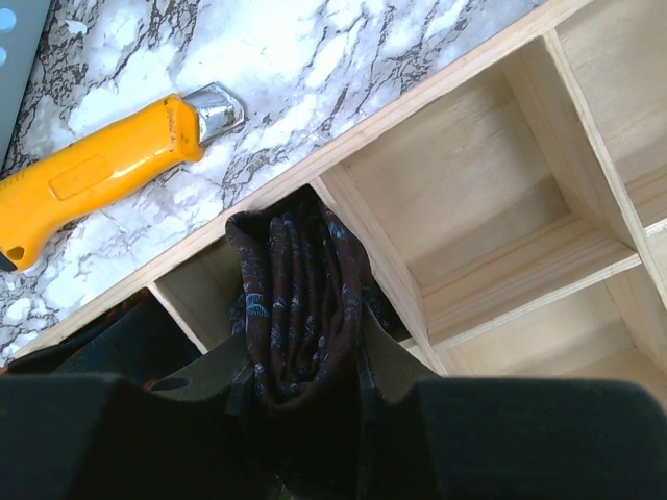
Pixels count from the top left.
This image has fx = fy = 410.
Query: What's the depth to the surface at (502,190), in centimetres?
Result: About 17.5 cm from the camera.
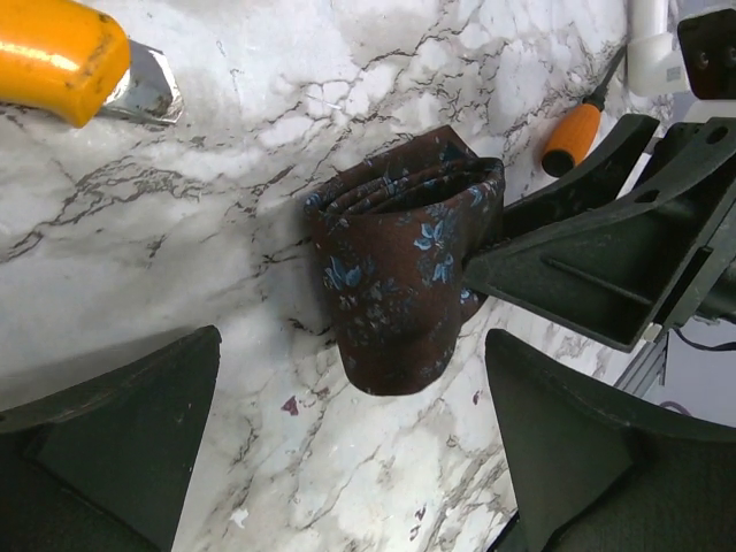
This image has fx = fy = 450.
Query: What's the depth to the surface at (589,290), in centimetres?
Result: About 20.4 cm from the camera.
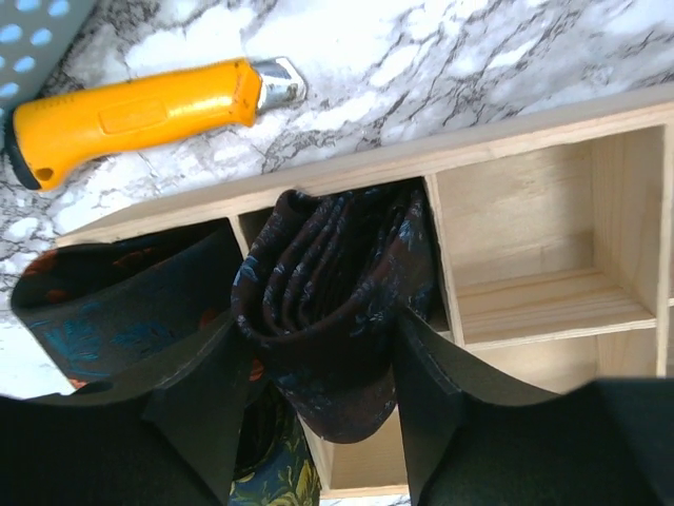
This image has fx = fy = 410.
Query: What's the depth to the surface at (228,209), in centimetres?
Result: About 15.5 cm from the camera.
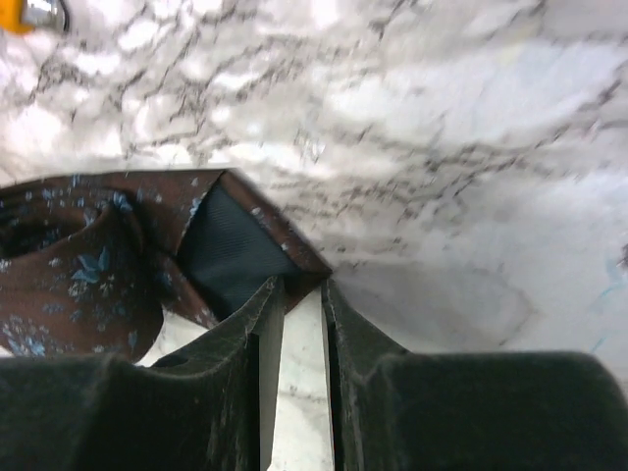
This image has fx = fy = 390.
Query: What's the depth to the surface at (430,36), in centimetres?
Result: About 10.5 cm from the camera.
